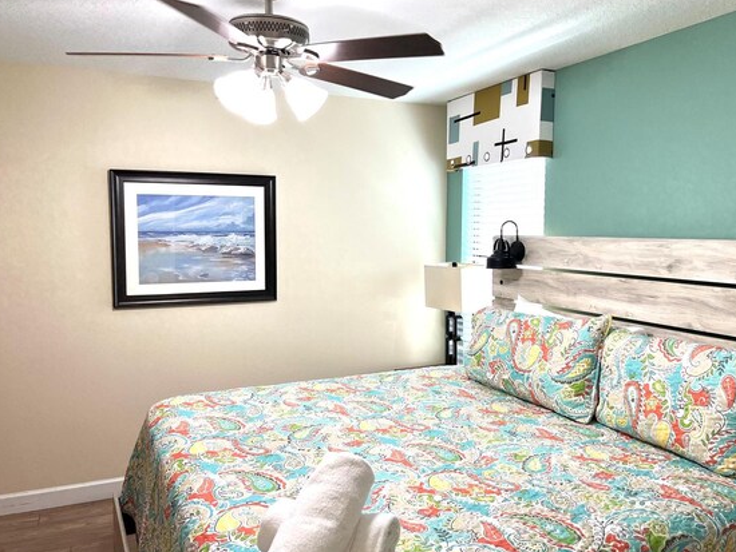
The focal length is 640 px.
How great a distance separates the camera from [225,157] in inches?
151

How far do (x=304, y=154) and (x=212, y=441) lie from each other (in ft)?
7.15

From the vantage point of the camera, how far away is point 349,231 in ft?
13.9

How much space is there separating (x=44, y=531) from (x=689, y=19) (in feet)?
12.8

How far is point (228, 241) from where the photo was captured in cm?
387

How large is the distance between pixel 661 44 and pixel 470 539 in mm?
2326

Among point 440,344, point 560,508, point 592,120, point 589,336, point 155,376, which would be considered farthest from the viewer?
point 440,344

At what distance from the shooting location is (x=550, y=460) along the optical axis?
2.16 meters

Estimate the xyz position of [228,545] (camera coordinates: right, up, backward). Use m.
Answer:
(-0.36, -0.69, -1.66)

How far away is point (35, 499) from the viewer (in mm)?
3579

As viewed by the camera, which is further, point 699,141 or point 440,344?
point 440,344

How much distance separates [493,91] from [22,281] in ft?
9.35

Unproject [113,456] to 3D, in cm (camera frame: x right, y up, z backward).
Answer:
(-147, -104, -375)

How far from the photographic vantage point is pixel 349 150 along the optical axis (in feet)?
13.7

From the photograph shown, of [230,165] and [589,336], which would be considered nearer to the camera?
[589,336]

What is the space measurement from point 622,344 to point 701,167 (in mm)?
847

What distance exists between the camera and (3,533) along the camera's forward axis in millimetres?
3323

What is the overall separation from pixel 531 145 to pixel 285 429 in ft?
6.62

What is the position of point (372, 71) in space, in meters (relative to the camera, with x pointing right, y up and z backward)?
(0.03, 1.12, -3.46)

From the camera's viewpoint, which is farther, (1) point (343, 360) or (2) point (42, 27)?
(1) point (343, 360)

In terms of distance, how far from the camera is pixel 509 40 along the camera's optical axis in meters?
2.94

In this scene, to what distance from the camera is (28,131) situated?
3435 mm

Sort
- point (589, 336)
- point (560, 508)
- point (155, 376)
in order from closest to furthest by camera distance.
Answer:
point (560, 508), point (589, 336), point (155, 376)
